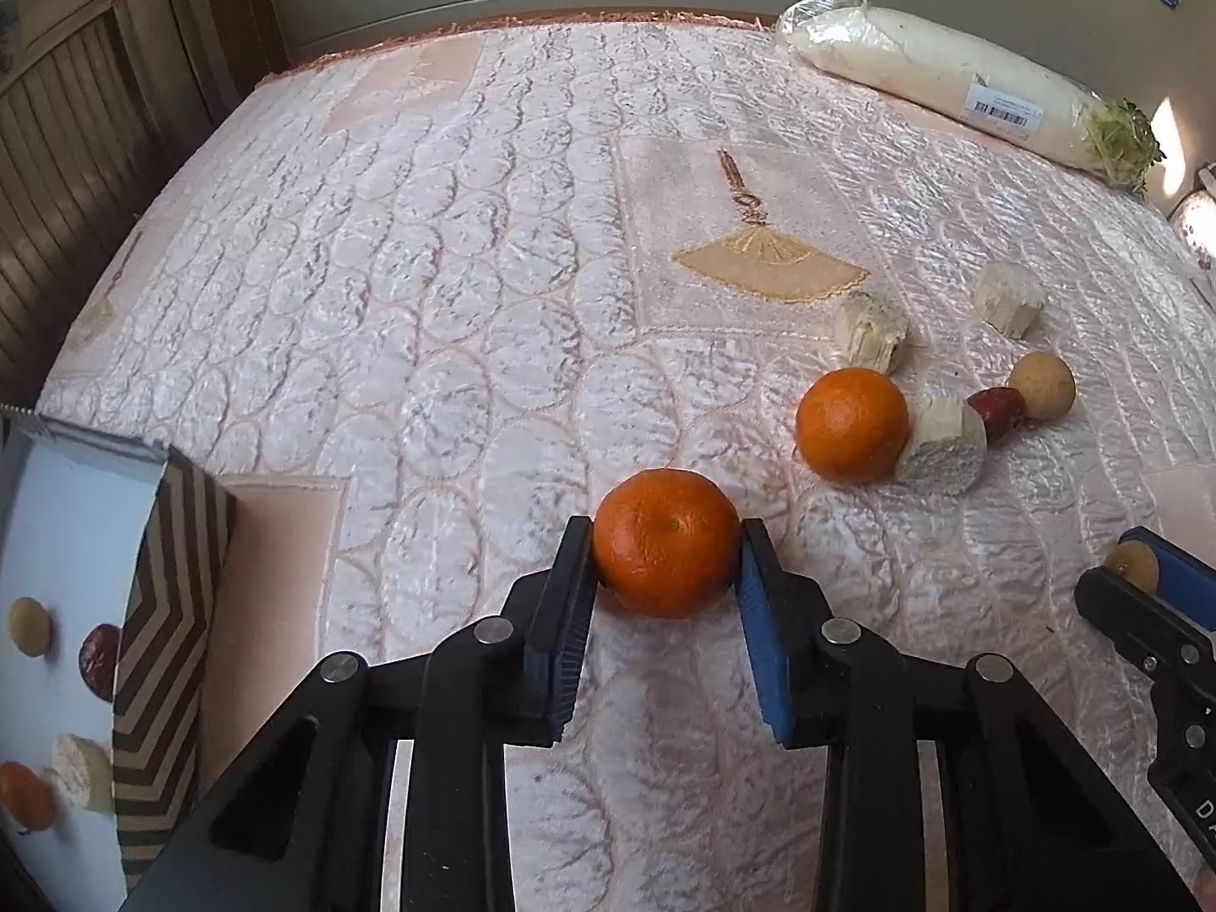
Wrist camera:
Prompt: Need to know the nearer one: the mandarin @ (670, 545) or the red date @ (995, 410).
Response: the mandarin

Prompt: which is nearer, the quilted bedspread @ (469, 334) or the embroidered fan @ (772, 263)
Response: the quilted bedspread

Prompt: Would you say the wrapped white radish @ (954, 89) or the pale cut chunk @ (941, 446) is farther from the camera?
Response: the wrapped white radish

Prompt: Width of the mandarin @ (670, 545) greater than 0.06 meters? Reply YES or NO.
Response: NO

